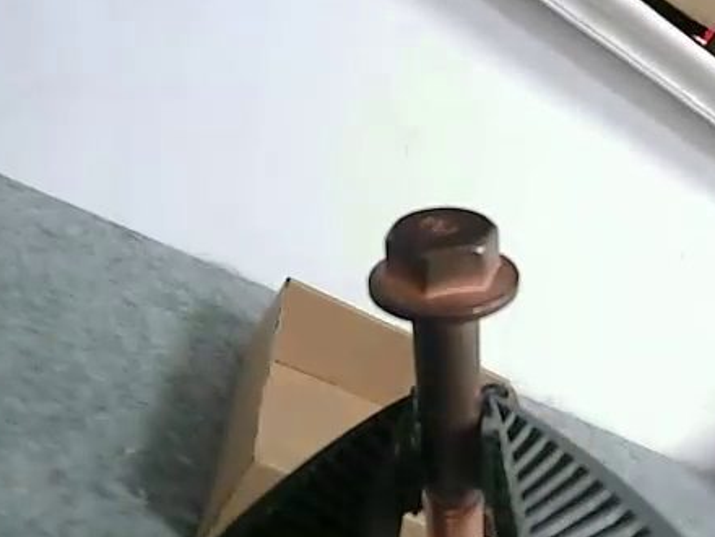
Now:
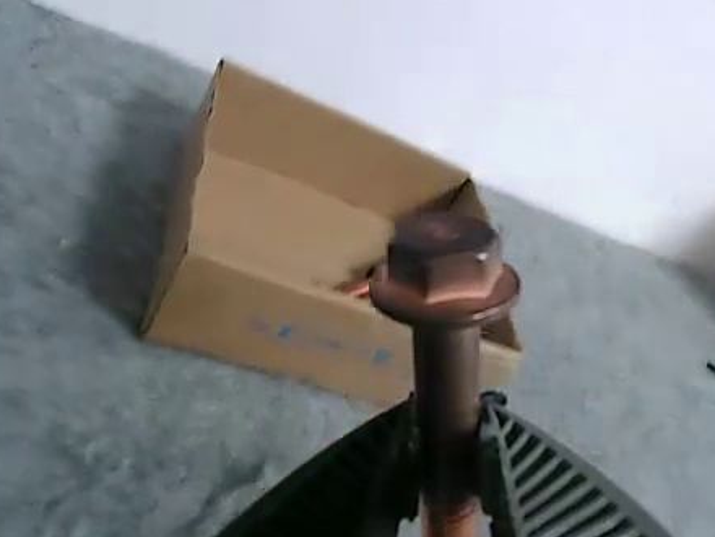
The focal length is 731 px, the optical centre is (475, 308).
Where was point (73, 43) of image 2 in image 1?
[149, 261]
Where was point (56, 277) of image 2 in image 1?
[117, 484]
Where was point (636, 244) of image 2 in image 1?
[670, 454]
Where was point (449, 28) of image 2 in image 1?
hidden
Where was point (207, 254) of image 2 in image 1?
[273, 462]
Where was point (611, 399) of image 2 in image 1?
out of view
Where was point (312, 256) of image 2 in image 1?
hidden
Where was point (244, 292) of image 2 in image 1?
hidden
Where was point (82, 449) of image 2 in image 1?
out of view
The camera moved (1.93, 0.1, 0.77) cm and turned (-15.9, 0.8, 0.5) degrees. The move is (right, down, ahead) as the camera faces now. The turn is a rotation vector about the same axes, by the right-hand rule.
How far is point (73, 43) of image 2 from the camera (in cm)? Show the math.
In image 1: (149, 261)
Lens distortion: small
Corrected for the turn = (149, 261) rotated by (15.9, -0.8, -0.5) degrees = (116, 50)
Shift in x = 116 − 73 = 43 px
Pixels from centre = 116 − 475 = -359 px
Depth = (focal length × move right − pixels from centre × move ahead) ÷ shift = (731 × 1.93 − (-359) × 0.77) ÷ 43 = (1410.83 − (-276.43)) ÷ 43 = 1687.26 ÷ 43 = 39.2 cm
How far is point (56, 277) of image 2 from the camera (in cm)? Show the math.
In image 1: (117, 484)
Lens distortion: small
Corrected for the turn = (117, 484) rotated by (15.9, -0.8, -0.5) degrees = (115, 281)
Shift in x = 115 − 56 = 59 px
Pixels from centre = 115 − 475 = -360 px
Depth = (focal length × move right − pixels from centre × move ahead) ÷ shift = (731 × 1.93 − (-360) × 0.77) ÷ 59 = (1410.83 − (-277.2)) ÷ 59 = 1688.03 ÷ 59 = 28.6 cm
